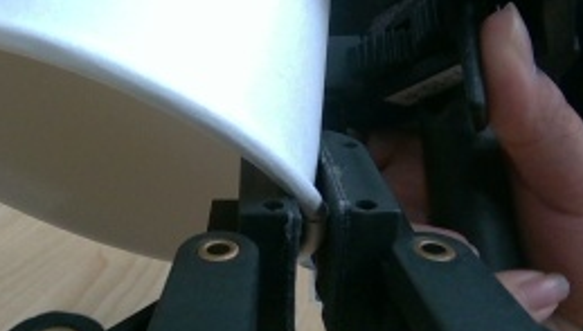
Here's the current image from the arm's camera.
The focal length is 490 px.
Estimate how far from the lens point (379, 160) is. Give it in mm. about 179 millimetres
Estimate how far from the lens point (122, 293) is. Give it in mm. about 302 millimetres
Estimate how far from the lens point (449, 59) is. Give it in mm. about 143 millimetres
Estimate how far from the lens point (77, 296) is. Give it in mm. about 286 millimetres
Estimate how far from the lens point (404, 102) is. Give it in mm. about 167 millimetres
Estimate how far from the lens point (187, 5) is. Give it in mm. about 71 millimetres
